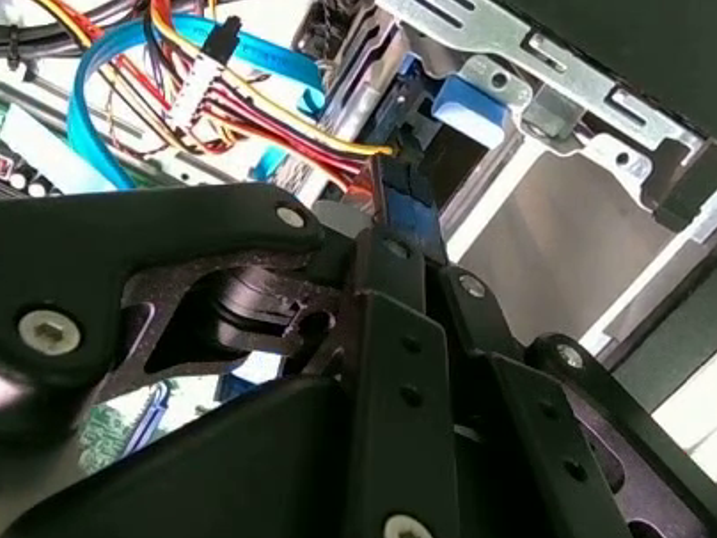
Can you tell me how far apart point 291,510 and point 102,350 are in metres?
0.03

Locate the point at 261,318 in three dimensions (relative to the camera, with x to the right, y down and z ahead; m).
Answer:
(-0.016, 0.008, 0.113)

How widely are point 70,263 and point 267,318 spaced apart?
39mm

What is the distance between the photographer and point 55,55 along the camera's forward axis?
25.4cm

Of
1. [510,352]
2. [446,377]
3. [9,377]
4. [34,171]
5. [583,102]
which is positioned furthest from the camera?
[34,171]

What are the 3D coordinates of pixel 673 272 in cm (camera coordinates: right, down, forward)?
(7.5, 0.1, 16.8)

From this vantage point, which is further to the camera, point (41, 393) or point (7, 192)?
point (7, 192)

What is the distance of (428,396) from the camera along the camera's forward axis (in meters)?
0.09

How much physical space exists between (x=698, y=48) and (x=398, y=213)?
67 millimetres

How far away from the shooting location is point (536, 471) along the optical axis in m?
0.08

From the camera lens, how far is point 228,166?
1.063ft

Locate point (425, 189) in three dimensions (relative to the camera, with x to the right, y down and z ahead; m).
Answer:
(0.015, -0.018, 0.155)

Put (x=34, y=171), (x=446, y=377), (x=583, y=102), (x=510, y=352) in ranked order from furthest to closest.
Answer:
(x=34, y=171), (x=583, y=102), (x=510, y=352), (x=446, y=377)

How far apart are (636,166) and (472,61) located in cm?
4.7

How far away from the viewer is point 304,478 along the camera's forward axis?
76 millimetres

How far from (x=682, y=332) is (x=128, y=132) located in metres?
0.24

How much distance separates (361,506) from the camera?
0.216 feet

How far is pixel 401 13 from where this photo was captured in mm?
136

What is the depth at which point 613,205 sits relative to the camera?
0.23 meters

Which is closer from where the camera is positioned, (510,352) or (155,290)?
(155,290)

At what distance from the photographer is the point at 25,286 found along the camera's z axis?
73mm

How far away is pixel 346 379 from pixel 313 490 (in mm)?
17

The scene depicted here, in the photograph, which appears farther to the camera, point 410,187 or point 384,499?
point 410,187
